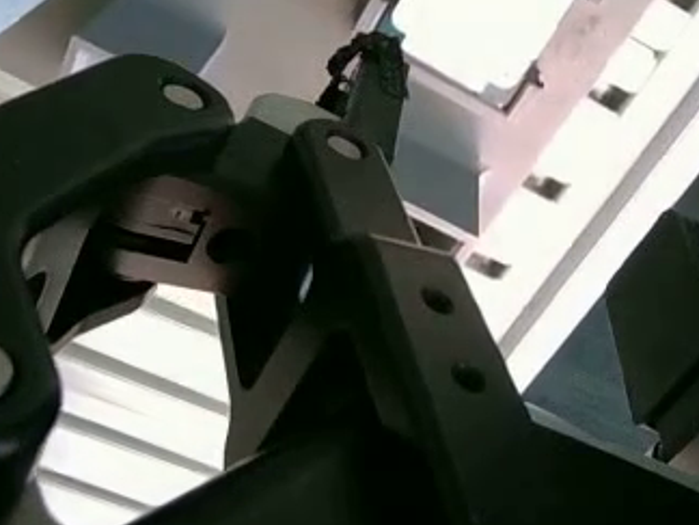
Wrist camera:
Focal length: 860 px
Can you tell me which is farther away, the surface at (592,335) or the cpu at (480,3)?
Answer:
the surface at (592,335)
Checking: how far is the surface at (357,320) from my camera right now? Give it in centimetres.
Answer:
9.2 centimetres
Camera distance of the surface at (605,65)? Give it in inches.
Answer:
10.2 inches
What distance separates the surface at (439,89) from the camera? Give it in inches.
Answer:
10.2 inches
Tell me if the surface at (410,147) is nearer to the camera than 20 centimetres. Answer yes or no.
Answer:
no
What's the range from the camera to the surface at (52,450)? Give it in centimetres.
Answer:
40.2 centimetres
